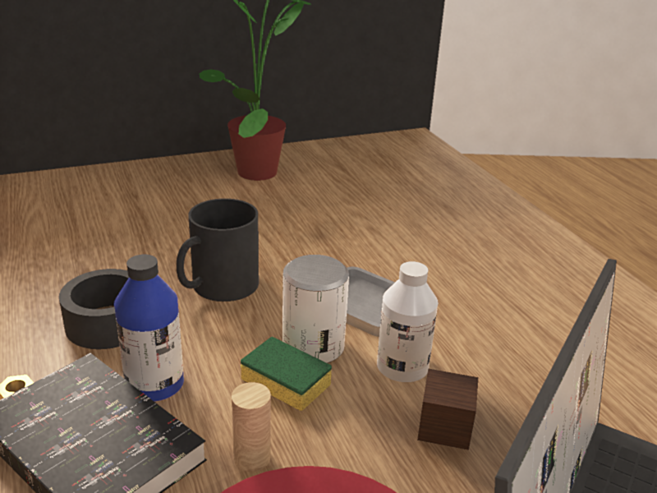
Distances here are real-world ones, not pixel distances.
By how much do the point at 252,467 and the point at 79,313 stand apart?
284mm

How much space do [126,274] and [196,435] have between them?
10.96 inches

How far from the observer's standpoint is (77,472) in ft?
2.108

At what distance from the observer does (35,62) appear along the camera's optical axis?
1169 millimetres

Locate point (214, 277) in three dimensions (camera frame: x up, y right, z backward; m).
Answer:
(-0.039, -0.145, -0.912)

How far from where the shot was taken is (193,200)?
1182mm

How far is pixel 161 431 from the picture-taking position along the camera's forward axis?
690mm

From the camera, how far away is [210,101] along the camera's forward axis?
4.311ft

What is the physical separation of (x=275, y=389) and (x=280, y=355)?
0.138 ft

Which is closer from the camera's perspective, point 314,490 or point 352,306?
point 314,490

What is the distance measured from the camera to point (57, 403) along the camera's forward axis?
0.719m

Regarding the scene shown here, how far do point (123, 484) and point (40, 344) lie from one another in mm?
276

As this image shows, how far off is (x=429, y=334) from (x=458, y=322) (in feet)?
0.456

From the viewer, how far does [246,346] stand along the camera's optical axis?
85.2 cm

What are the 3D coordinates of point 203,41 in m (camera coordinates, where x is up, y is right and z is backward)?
(0.360, -0.220, -1.256)

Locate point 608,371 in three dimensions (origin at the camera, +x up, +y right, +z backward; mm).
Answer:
(-147, 328, -839)

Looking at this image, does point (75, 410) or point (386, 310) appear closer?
point (75, 410)

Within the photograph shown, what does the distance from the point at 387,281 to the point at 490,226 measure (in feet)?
0.882

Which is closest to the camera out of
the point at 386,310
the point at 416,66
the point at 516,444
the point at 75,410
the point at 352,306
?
the point at 516,444

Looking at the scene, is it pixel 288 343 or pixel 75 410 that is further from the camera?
pixel 288 343

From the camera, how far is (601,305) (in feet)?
2.060

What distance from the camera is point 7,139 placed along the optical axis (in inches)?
47.65

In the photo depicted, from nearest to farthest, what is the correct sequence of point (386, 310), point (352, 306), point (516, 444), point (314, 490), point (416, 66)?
point (516, 444) < point (314, 490) < point (386, 310) < point (352, 306) < point (416, 66)
